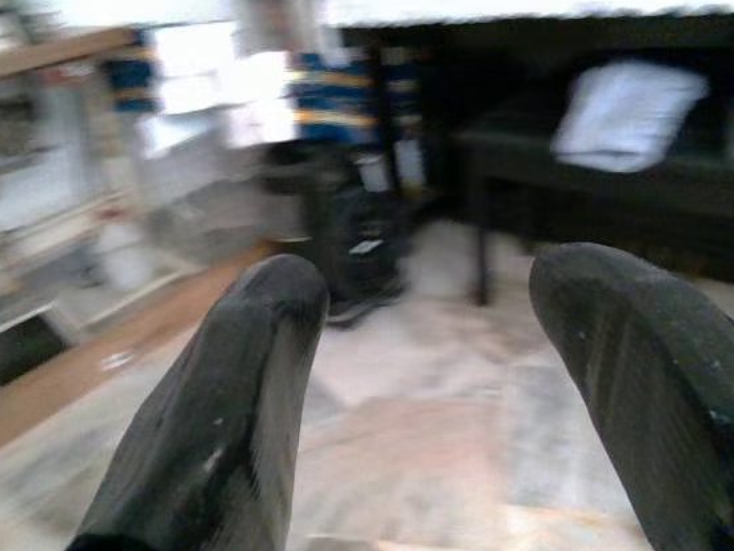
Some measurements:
| the spot at [262, 68] distance from viewpoint | 1166 mm. |
| the spot at [669, 152] depth estimate | 837 mm. |
| estimated depth of the spot at [467, 535] | 843 mm. |
| range the spot at [262, 68] to the spot at [639, 274] | 1209 mm. |
| depth reading for the spot at [539, 479] | 898 mm. |
| front-most of the spot at [363, 6], the spot at [639, 274] | The spot at [639, 274]. |
| distance camera to the spot at [255, 96] | 1203 mm. |
